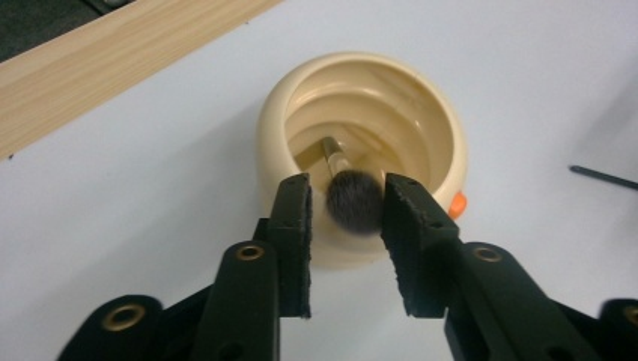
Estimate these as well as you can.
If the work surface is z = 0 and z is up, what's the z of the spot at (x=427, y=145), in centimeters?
8.0 cm

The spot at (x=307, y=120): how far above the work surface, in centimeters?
5.6 cm

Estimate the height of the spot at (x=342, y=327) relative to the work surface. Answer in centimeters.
0.0 cm

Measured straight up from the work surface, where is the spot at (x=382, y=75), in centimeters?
9.0 cm

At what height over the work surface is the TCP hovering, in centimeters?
11.5 cm

